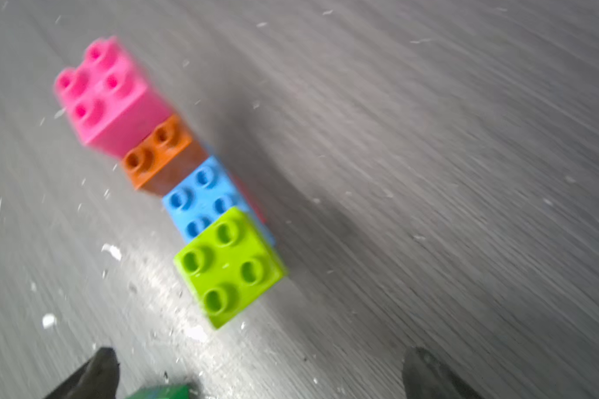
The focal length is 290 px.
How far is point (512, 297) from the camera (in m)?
0.14
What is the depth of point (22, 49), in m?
0.25
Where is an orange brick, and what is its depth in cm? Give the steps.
Location: (169, 153)
Edges: (133, 184), (192, 133)
Apparent span = √((192 - 133)² + (184 - 133)²) = 78 px
Real span ≈ 3.3 cm
Distance = focal length × real span / apparent span = 290 × 3.3 / 78 = 12.3 cm
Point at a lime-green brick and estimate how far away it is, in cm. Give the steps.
Location: (230, 265)
Edges: (194, 292), (263, 237)
Apparent span = √((263 - 194)² + (292 - 237)²) = 88 px
Real span ≈ 3.1 cm
Distance = focal length × real span / apparent span = 290 × 3.1 / 88 = 10.2 cm
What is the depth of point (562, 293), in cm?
13.0
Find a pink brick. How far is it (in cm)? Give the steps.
Location: (114, 106)
Edges: (74, 128), (142, 72)
Apparent span = √((142 - 74)² + (128 - 72)²) = 88 px
Real span ≈ 3.3 cm
Distance = focal length × real span / apparent span = 290 × 3.3 / 88 = 10.9 cm
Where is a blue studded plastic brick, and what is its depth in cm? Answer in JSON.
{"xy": [207, 193], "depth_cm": 13.5}
